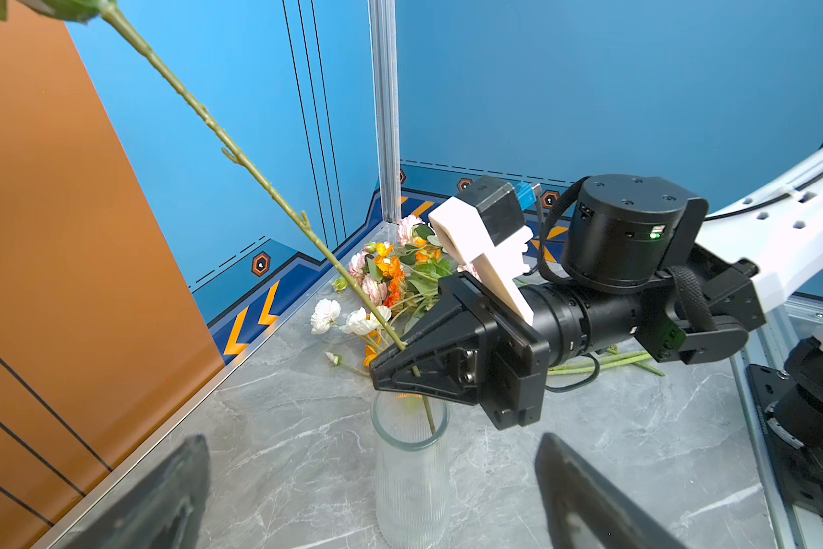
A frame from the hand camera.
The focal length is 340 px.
Operator: In the wrist cam view, is the vase @ (413, 476) up or down from where the gripper points, and by how much in millimetres? No need to be exact.
Robot: 195 millimetres down
Operator: The vase @ (413, 476), left of the hand or right of it?
Robot: right
Operator: How far forward until the jaws are level with the vase @ (413, 476) in millimetres? No need to be exact.
Robot: 117 millimetres
